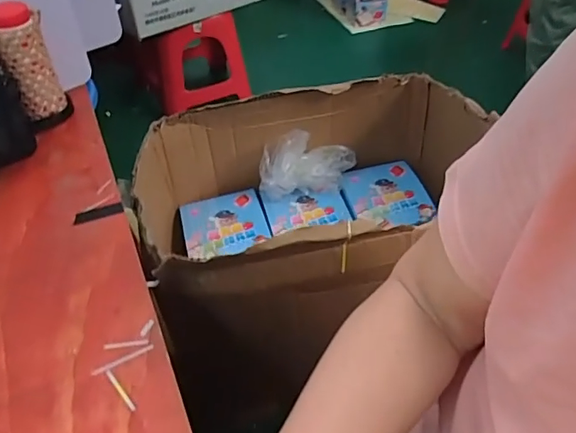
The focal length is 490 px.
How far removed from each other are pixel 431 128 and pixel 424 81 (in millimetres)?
110

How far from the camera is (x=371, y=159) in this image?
98.6 cm

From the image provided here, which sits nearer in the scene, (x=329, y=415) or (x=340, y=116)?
(x=329, y=415)

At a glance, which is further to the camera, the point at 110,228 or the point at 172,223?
the point at 172,223

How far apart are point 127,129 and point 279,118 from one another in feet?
4.069

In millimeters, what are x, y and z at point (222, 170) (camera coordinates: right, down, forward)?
(-121, -89, 917)

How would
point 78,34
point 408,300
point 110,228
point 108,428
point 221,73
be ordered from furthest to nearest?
point 221,73 > point 78,34 > point 110,228 > point 108,428 > point 408,300

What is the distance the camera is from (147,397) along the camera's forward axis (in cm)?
41.3

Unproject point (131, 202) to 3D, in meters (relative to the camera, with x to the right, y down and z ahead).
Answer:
(-0.207, -0.021, 0.660)

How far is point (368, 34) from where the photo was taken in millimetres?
2426

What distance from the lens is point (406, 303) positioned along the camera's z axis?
35.7cm

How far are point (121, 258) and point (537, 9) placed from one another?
156.5 cm

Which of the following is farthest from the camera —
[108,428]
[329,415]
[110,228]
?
[110,228]

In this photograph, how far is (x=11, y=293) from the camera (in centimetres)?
48.5

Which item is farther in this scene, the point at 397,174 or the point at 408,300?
the point at 397,174

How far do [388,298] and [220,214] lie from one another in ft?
1.855

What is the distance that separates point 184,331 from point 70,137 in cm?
29.9

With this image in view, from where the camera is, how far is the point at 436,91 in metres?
0.849

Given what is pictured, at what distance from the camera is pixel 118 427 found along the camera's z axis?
39.8cm

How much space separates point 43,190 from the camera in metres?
0.586

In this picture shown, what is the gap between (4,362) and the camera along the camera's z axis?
43.7 cm

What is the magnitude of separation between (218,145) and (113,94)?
1.057 meters

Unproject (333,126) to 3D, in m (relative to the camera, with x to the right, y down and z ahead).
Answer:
(0.087, -0.174, 0.920)
